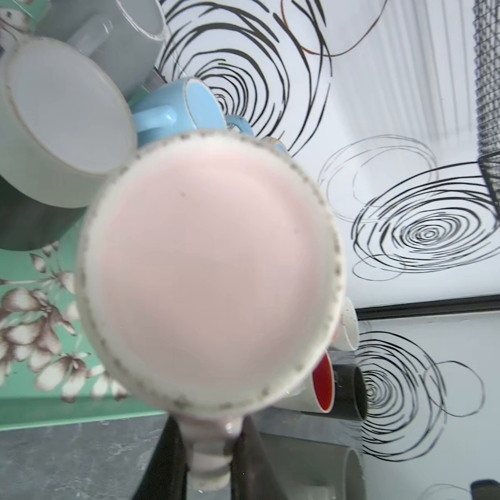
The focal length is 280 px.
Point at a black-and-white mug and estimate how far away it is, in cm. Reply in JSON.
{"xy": [36, 139], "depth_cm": 12.2}
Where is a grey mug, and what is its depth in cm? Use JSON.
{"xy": [116, 32], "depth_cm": 18.6}
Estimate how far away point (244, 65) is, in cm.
39.3
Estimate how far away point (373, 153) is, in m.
0.47
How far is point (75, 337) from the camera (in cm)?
21.7
